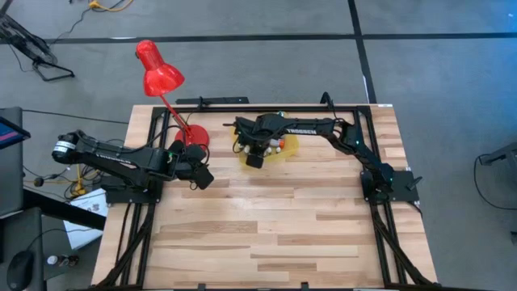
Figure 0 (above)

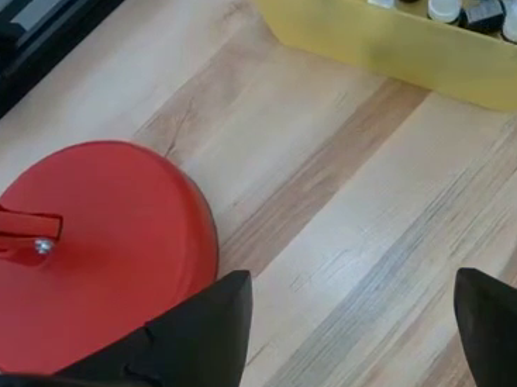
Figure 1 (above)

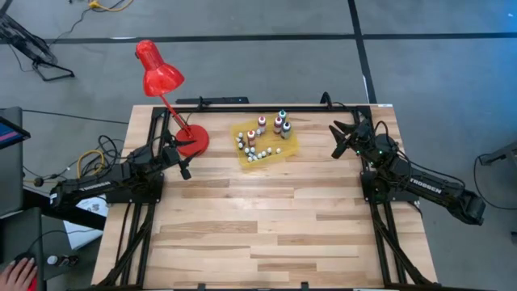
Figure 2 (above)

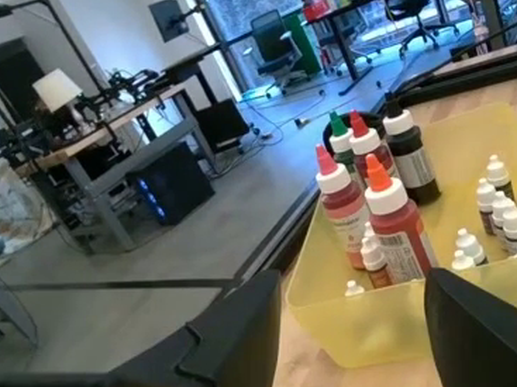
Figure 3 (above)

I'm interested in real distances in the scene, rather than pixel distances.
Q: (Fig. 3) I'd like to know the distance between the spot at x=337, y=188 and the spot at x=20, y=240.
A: 5.722 m
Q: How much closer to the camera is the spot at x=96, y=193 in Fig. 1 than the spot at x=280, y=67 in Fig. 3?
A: 5.100 m
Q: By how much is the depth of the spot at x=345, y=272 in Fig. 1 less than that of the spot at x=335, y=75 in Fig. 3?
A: 5.020 m
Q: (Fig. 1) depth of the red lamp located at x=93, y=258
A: 0.258 m
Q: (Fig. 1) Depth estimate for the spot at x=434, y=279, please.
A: 0.227 m
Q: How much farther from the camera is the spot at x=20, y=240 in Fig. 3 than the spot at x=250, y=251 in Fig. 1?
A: 5.134 m
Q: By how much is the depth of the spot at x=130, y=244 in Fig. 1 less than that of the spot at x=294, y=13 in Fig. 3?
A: 4.758 m
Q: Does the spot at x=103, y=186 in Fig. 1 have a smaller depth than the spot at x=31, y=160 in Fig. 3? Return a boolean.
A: true
